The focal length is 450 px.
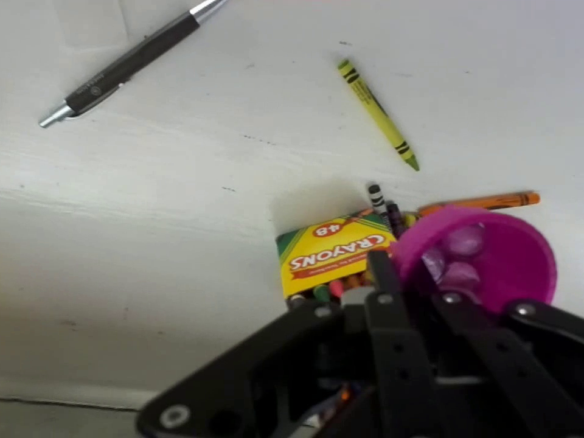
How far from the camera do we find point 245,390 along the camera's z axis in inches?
3.58

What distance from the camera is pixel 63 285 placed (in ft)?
1.071

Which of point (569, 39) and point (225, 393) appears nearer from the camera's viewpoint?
point (225, 393)

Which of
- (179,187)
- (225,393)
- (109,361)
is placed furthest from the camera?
(109,361)

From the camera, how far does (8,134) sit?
0.936 ft

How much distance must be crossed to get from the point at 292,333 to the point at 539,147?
11.25 inches

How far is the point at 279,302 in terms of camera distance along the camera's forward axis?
0.347 metres

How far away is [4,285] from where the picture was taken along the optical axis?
0.323m

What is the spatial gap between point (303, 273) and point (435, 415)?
0.192 metres

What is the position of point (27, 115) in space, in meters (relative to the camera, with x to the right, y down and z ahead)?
(-0.161, -0.063, 0.282)

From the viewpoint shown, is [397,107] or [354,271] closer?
[354,271]

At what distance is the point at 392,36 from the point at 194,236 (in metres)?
0.189

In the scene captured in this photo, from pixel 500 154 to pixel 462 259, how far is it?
6.63 inches

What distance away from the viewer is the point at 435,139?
0.308 metres

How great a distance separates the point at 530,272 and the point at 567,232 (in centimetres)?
22.3

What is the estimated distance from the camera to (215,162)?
0.990ft

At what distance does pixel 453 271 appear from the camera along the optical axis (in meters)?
0.179

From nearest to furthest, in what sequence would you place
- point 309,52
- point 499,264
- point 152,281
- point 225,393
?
1. point 225,393
2. point 499,264
3. point 309,52
4. point 152,281

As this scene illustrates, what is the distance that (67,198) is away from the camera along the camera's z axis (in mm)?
303

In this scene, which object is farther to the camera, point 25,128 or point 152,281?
point 152,281

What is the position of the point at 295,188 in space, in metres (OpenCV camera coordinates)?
(0.003, -0.021, 0.314)

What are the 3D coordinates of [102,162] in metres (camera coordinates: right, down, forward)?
(-0.122, -0.036, 0.296)

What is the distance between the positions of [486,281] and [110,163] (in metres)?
0.238
